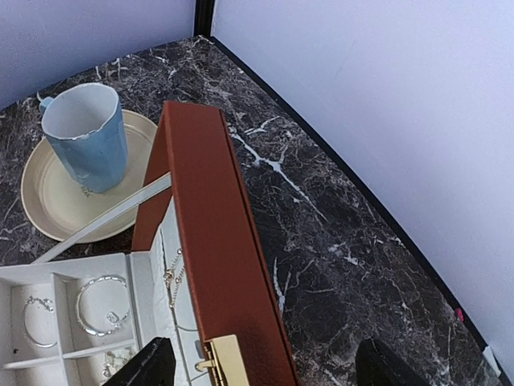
Input: Seen from the wrist camera, if the gripper carried a box over to the blue mug, which way would the gripper move, left or right?
Output: left
Input: If the hand sits mid-frame, which side of it, right or left, has less room to spare because of the blue mug?
Output: left
